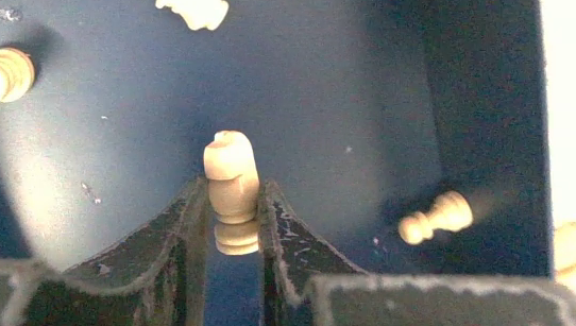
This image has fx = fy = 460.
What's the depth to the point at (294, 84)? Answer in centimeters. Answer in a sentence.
Along the camera's viewing axis, the point at (294, 84) is 17cm out.
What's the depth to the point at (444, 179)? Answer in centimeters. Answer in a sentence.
Along the camera's viewing axis, the point at (444, 179) is 20cm out.
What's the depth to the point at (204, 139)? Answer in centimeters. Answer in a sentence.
Along the camera's viewing axis, the point at (204, 139) is 16cm out.
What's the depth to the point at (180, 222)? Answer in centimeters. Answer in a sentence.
Along the camera's viewing axis, the point at (180, 222) is 10cm out.
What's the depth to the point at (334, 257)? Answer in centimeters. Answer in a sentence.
Along the camera's viewing axis, the point at (334, 257) is 9cm out.
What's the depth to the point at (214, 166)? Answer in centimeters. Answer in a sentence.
Along the camera's viewing axis, the point at (214, 166) is 14cm out.
